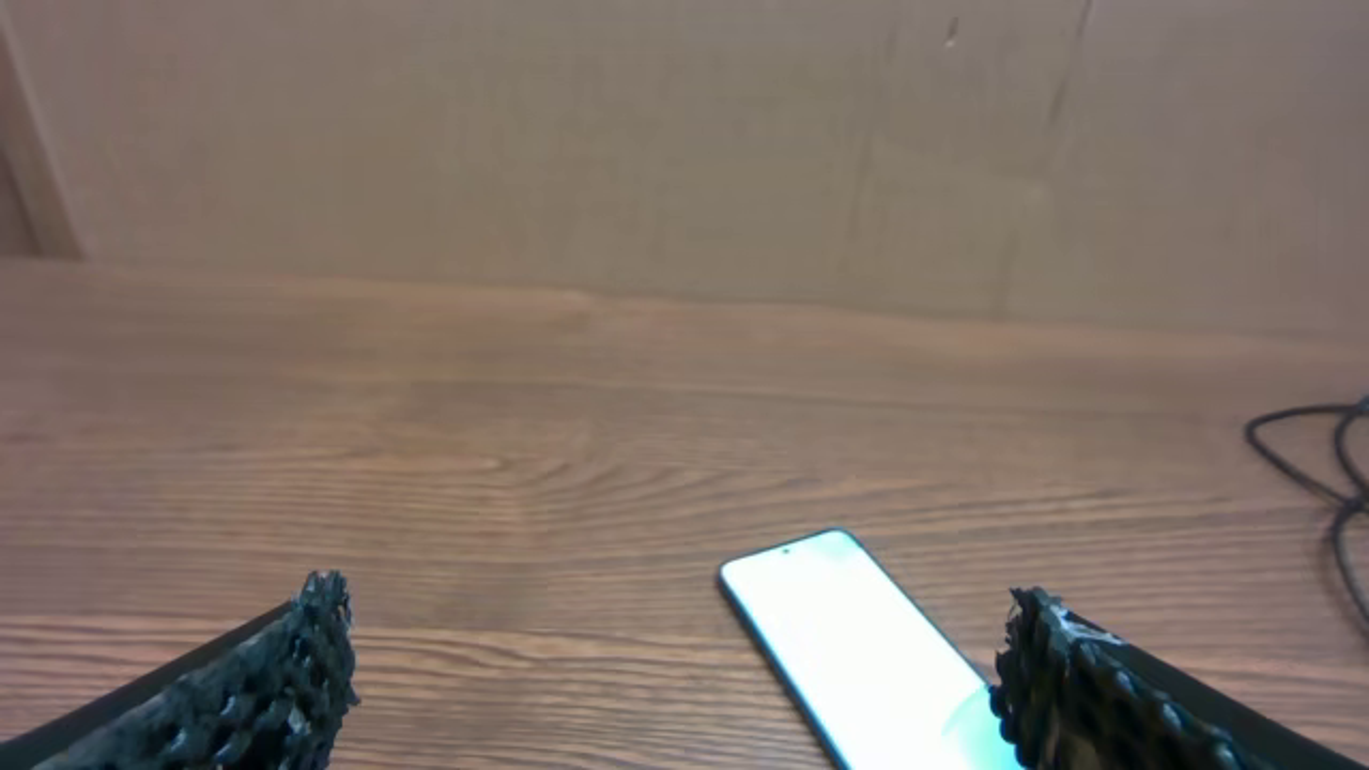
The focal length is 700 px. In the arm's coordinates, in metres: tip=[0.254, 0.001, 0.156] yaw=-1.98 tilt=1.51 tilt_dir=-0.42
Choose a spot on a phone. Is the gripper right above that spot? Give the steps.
Phone: at (856, 647)
Spot straight below the gripper: below the image
Error right in the image ≈ 0.086 m
Error up in the image ≈ 0.132 m
Image right, in the arm's axes = (cos(yaw), sin(yaw)) = (cos(-1.98), sin(-1.98)) = (-0.398, -0.917)
Image up, in the arm's axes = (-sin(yaw), cos(yaw)) = (0.917, -0.398)
Move = error right × image right + error up × image up = 0.086 × (-0.398, -0.917) + 0.132 × (0.917, -0.398) = (0.087, -0.131) m
Target = tip + move = (0.254, 0.001) + (0.087, -0.131) = (0.341, -0.130) m
Length of the move = √(0.087² + (-0.131)²) = 0.157 m
Lined up (within 0.02 m)? 0.157 ≥ 0.02, so no
